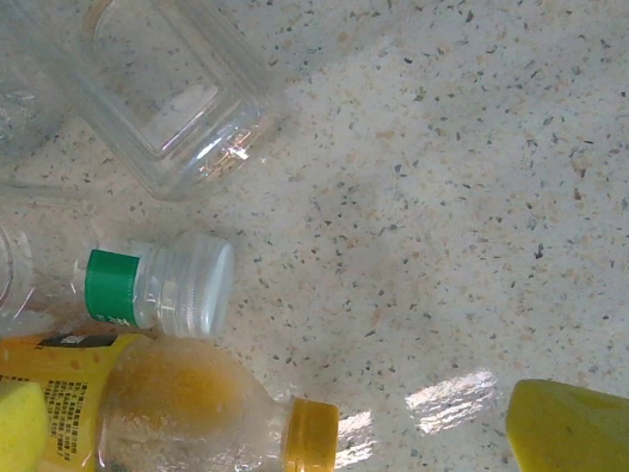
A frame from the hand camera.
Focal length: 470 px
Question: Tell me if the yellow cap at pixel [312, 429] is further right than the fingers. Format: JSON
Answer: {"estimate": true}

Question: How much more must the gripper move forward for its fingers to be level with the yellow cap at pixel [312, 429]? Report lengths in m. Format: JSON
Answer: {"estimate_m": 0.050}

